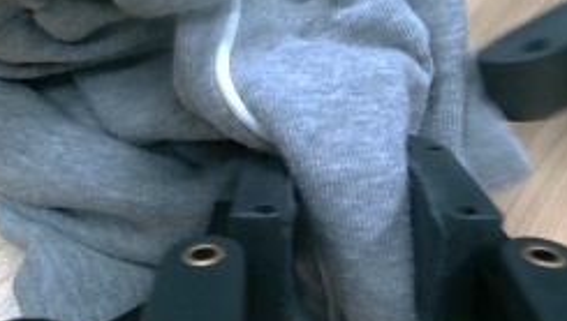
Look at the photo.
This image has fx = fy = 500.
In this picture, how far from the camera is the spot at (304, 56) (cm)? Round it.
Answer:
9 cm.
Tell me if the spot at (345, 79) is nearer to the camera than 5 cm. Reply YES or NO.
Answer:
NO.
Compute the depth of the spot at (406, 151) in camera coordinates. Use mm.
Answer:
89 mm.
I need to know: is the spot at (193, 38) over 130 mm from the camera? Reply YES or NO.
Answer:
NO.
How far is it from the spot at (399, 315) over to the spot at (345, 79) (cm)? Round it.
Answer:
4 cm.
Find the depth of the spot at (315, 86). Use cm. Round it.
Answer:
9 cm.
